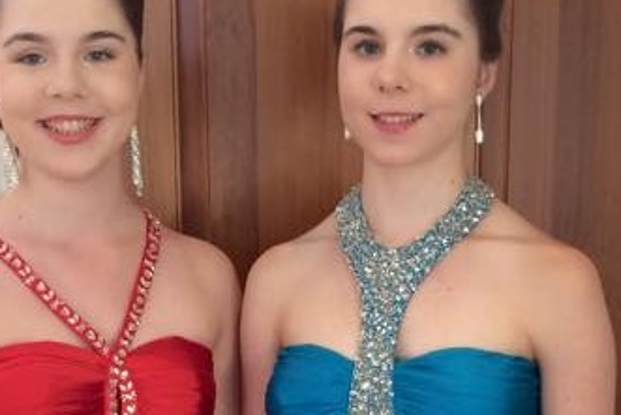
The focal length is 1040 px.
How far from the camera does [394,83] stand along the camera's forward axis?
1.13 metres

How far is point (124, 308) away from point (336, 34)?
1.34 ft

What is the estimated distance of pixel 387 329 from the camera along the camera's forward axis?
114cm

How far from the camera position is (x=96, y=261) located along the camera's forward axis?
4.00 feet

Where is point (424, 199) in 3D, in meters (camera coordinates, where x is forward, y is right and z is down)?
(1.20, 0.13, -0.01)

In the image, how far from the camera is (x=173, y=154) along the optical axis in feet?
4.97

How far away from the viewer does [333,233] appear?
1.26 meters

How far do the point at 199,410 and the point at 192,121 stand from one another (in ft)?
1.60

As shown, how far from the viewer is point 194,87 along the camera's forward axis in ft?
4.98

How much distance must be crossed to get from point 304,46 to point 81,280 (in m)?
0.53

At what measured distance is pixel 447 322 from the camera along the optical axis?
1139mm

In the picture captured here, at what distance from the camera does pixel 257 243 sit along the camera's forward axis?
1552 mm

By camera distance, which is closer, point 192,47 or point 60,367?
point 60,367

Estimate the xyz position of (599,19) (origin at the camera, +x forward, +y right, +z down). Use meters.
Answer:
(1.58, 0.42, -0.27)

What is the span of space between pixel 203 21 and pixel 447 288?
0.59m

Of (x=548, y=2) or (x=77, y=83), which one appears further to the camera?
(x=548, y=2)

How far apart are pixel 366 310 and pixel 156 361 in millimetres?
245

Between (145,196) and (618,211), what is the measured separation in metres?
0.71

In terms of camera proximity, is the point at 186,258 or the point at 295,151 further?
the point at 295,151

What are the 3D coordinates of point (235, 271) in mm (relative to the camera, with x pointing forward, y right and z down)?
(1456, -106, 90)

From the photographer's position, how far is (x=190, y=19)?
4.96 ft
